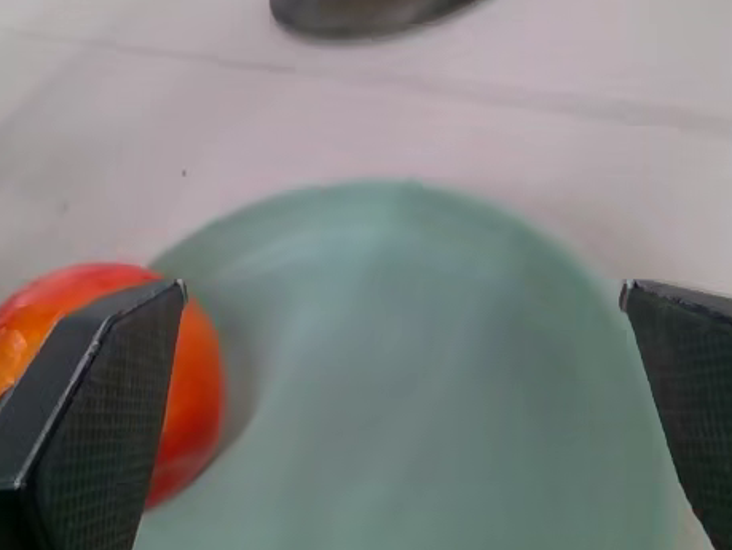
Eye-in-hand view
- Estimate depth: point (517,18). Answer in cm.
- 31.9 centimetres
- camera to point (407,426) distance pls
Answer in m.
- 0.197 metres
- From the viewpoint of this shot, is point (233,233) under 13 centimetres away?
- No
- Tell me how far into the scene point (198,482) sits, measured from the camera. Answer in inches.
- 8.0 inches
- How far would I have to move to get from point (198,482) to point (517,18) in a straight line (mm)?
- 262 millimetres
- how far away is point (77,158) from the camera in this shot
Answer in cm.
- 35.8 centimetres
